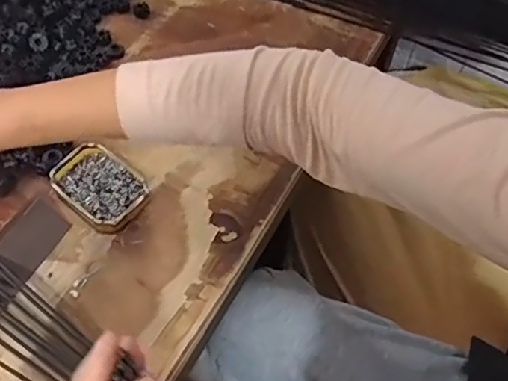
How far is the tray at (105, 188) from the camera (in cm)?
48.4
